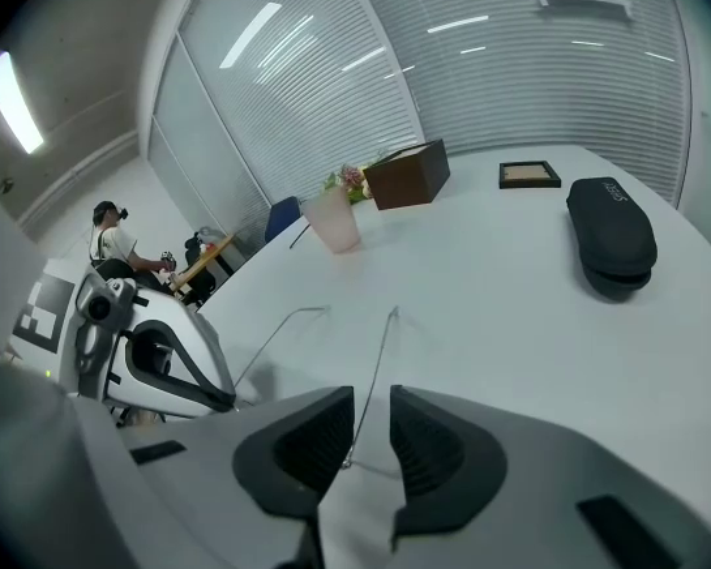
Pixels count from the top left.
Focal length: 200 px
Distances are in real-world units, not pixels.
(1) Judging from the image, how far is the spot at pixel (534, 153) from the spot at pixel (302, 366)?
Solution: 76.5 centimetres
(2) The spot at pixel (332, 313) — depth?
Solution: 23.1 centimetres
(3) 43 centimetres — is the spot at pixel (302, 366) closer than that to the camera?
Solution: yes
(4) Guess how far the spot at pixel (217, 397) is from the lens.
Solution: 11.1 centimetres
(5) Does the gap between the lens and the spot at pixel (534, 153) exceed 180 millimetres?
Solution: yes
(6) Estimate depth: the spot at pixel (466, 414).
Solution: 6.4 centimetres
